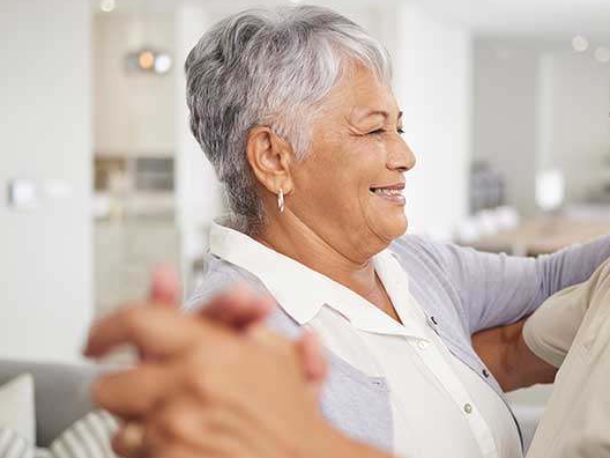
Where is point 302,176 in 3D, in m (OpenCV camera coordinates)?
(0.00, -0.08, 1.65)

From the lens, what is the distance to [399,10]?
11.2 metres

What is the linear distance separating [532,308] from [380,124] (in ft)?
1.58

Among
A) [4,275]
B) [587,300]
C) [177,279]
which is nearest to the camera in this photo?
[177,279]

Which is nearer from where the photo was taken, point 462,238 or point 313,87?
point 313,87

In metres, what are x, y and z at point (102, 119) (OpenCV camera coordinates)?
(-2.09, -1.13, 11.57)

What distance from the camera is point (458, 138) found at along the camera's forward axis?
14.0m

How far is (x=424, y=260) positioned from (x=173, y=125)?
31.3ft

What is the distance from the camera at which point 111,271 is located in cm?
988

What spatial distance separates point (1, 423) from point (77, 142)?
311 cm

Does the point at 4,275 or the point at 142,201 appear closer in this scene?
the point at 4,275

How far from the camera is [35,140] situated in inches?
211

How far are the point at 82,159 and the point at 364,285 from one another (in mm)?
4210

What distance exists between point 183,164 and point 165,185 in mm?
287

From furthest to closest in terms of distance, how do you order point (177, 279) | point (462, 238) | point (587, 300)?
point (462, 238), point (587, 300), point (177, 279)

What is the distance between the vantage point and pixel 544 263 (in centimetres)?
195

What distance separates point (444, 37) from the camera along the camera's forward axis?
1312cm

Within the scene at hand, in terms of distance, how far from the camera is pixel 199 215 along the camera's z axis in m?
11.1

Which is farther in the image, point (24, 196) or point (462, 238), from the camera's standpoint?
point (462, 238)

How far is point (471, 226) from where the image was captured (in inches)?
433

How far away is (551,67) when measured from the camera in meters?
18.1

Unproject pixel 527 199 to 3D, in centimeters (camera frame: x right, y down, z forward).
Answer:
(361, -48, 1772)

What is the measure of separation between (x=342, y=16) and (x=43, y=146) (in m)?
3.97
